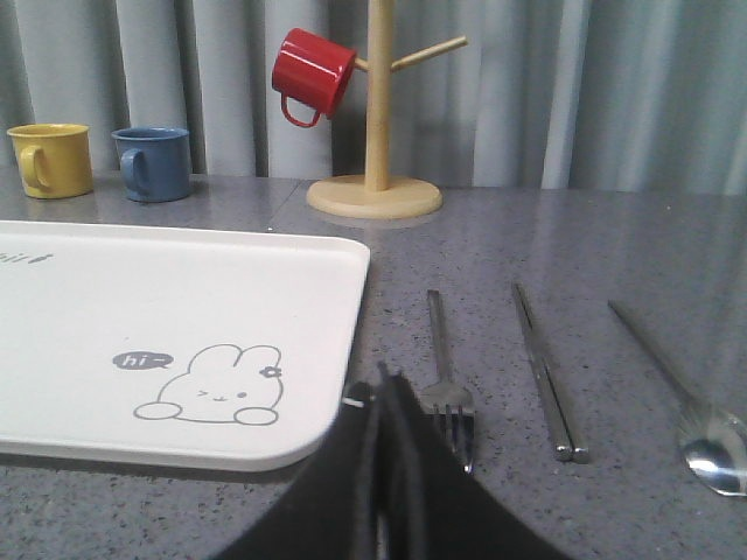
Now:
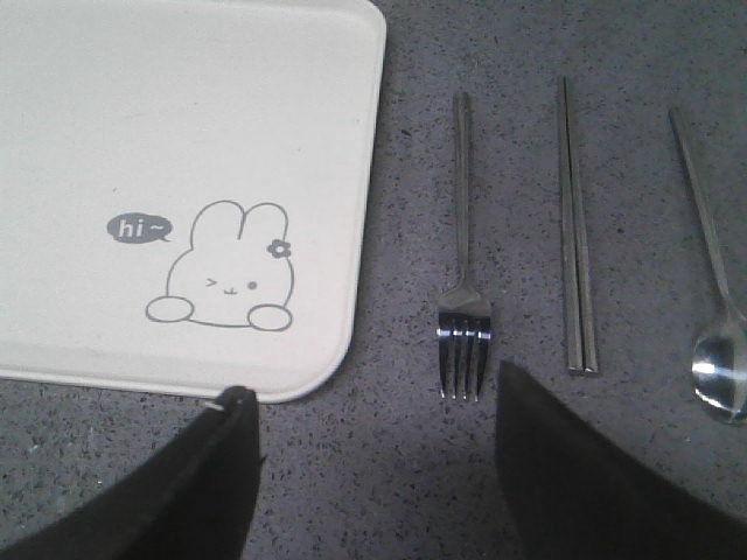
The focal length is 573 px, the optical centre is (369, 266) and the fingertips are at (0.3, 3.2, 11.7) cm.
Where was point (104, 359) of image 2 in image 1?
[83, 442]
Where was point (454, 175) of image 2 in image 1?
[431, 333]
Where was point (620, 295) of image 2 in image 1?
[597, 406]
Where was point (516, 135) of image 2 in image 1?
[481, 313]
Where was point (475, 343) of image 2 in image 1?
[460, 422]
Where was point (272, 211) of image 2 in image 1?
[267, 350]
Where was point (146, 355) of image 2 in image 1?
[126, 442]
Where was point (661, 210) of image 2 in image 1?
[619, 355]
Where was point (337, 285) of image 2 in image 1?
[324, 393]
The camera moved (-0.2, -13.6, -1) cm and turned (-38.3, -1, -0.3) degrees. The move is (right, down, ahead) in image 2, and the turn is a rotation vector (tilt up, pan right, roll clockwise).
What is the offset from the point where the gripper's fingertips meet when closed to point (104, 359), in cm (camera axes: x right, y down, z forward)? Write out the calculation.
Same point in image 1: (83, 442)
Lens distortion: small
Without the rotation = (83, 442) rotated by (38.3, 1, 0.3) degrees = (88, 42)
Parallax in y = 42 - 359 = -317 px
Pixels from centre = 42 - 266 = -224 px
Depth = (focal length · move down - pixels from centre · move ahead) / parallax = (573 · (-13.6) - (-224) · (-1)) / (-317) = (-7792.8 - 224) / (-317) = -8016.8 / (-317) = 25.3 cm
Right of the camera = (x - centre x) · depth / focal length = (104 - 369) · 25.3 / 573 = -11.7 cm
Down from the camera = (y - centre y) · depth / focal length = (359 - 266) · 25.3 / 573 = 4.1 cm
Offset = (right, down, depth) - fingertips = (-11.7, 4.1, 25.3) - (0.3, 3.2, 11.7) = (-12.0, 0.9, 13.6) cm
Between the fingers? no
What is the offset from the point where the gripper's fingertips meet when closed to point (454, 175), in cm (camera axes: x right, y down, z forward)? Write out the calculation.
Same point in image 1: (431, 333)
Lens distortion: small
Without the rotation = (431, 333) rotated by (38.3, 1, 0.3) degrees = (453, -87)
Parallax in y = -87 - 175 = -262 px
Pixels from centre = -87 - 266 = -353 px
Depth = (focal length · move down - pixels from centre · move ahead) / parallax = (573 · (-13.6) - (-353) · (-1)) / (-262) = (-7792.8 - 353) / (-262) = -8145.8 / (-262) = 31.1 cm
Right of the camera = (x - centre x) · depth / focal length = (454 - 369) · 31.1 / 573 = 4.6 cm
Down from the camera = (y - centre y) · depth / focal length = (175 - 266) · 31.1 / 573 = -4.9 cm
Offset = (right, down, depth) - fingertips = (4.6, -4.9, 31.1) - (0.3, 3.2, 11.7) = (4.3, -8.1, 19.4) cm
Between the fingers? no
